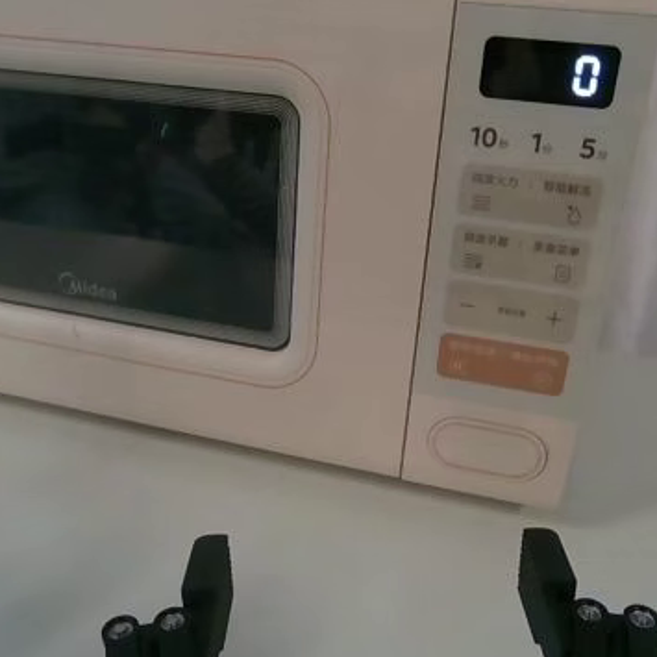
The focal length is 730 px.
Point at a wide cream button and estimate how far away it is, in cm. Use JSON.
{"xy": [489, 446], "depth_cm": 35.4}
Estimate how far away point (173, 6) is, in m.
0.32
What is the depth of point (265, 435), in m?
0.39
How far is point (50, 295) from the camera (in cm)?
39.8
